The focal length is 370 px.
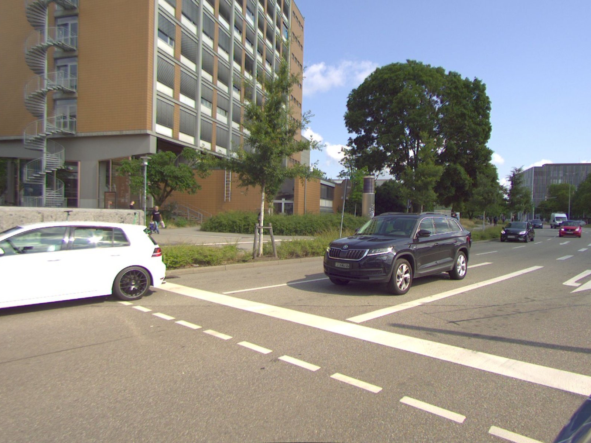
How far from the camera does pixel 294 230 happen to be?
955 inches

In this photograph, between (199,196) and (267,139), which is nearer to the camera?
(267,139)

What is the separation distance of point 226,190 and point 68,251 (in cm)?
2746

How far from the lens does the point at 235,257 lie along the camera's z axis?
1213 centimetres

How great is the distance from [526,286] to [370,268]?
3828 mm

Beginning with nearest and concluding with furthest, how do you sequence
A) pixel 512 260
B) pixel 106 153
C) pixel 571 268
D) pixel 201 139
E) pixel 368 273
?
pixel 368 273 < pixel 571 268 < pixel 512 260 < pixel 106 153 < pixel 201 139

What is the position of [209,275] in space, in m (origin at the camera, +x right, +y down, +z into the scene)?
(-2.29, 1.38, 9.88)

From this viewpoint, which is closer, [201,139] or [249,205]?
[249,205]

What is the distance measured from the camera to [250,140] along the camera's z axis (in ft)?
39.3

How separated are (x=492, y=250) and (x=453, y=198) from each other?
2859 centimetres

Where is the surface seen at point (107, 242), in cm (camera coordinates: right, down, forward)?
(-334, 37, 662)

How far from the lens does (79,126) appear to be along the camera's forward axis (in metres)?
32.6

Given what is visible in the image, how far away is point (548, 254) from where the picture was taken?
1535cm

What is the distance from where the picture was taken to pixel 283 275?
967 cm

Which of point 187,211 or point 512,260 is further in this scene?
point 187,211

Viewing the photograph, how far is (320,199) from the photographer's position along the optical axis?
39.2 m

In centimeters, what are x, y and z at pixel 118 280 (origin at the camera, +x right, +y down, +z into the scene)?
(-322, 103, 676)

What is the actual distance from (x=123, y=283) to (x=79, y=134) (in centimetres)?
3171

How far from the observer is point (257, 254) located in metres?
12.8

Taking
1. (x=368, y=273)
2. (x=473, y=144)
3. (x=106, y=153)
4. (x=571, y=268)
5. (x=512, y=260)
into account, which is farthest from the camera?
(x=473, y=144)

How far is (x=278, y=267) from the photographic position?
11.2 meters

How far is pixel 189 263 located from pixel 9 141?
3578 centimetres

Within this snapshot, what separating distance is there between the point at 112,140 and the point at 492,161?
39.7 metres
